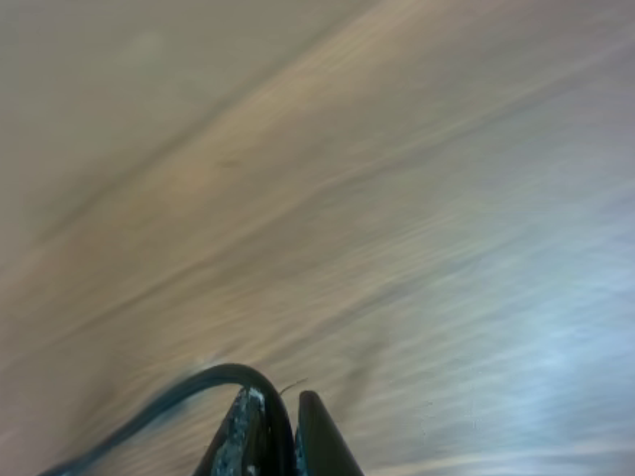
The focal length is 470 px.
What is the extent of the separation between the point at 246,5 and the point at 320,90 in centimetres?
9.8

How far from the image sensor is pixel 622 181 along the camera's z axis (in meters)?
0.28

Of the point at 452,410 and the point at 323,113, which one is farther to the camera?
the point at 323,113

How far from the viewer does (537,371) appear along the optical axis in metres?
0.28

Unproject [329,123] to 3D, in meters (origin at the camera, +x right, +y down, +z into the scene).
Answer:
(0.010, -0.102, 0.422)

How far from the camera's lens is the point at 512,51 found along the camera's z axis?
0.34 metres

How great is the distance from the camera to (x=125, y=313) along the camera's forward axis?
0.51 meters

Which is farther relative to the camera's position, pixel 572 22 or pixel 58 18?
pixel 58 18

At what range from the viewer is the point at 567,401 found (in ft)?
0.89

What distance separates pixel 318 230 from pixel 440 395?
0.16 m

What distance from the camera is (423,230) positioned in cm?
34.6

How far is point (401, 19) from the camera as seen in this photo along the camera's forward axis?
0.41 metres

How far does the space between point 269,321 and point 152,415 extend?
0.540 feet

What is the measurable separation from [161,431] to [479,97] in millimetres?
401

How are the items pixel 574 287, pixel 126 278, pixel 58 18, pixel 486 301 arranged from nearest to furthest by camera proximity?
1. pixel 574 287
2. pixel 486 301
3. pixel 58 18
4. pixel 126 278

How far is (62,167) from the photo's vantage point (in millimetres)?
545

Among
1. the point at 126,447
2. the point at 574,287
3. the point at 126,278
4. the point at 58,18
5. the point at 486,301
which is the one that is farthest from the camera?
the point at 126,278

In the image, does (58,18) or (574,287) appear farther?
(58,18)

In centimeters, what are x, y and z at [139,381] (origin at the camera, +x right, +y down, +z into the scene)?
(-18.3, 14.7, 47.2)

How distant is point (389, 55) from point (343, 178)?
113mm

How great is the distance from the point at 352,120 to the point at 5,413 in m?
0.59

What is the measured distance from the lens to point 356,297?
361 millimetres

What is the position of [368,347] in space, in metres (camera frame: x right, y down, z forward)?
(0.036, 0.080, 0.345)
